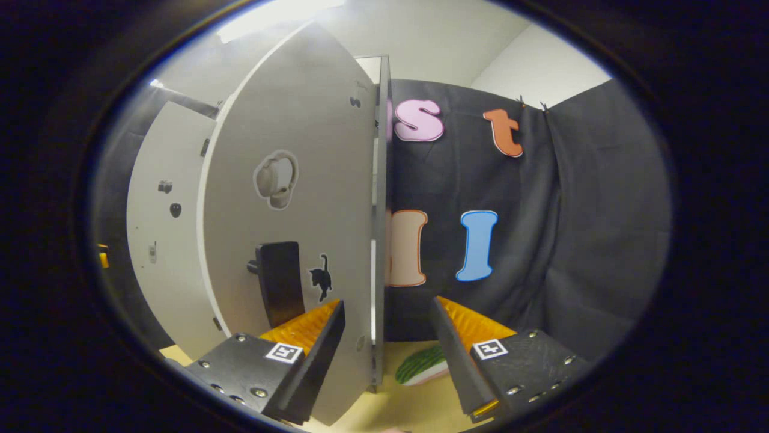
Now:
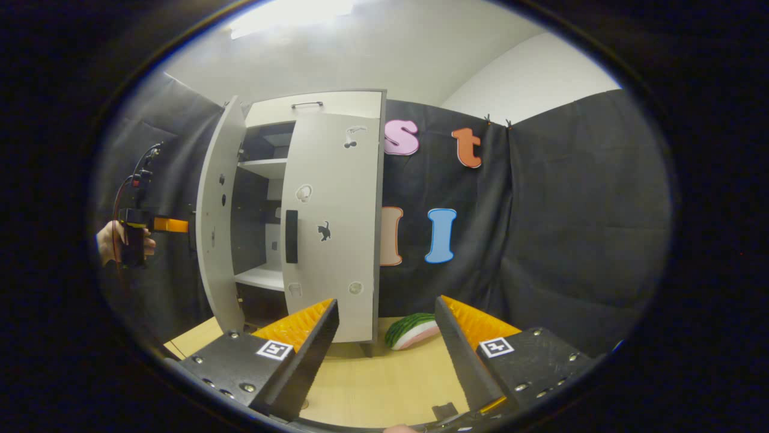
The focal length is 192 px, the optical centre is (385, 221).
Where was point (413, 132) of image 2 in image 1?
[435, 113]
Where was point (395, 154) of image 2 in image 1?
[413, 140]
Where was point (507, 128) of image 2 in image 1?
[544, 112]
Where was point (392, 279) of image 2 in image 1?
[413, 302]
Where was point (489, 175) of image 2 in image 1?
[534, 166]
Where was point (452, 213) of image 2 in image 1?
[491, 216]
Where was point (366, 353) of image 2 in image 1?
[372, 390]
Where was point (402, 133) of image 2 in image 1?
[420, 114]
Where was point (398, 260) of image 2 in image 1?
[420, 279]
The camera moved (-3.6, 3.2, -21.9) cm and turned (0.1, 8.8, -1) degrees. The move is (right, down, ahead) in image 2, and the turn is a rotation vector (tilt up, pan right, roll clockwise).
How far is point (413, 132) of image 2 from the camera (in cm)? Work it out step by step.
In image 1: (435, 113)
Lens distortion: too large to triangulate
Depth ≈ 88.2 cm
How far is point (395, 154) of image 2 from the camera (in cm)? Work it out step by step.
In image 1: (413, 140)
Lens distortion: too large to triangulate
Depth ≈ 87.0 cm
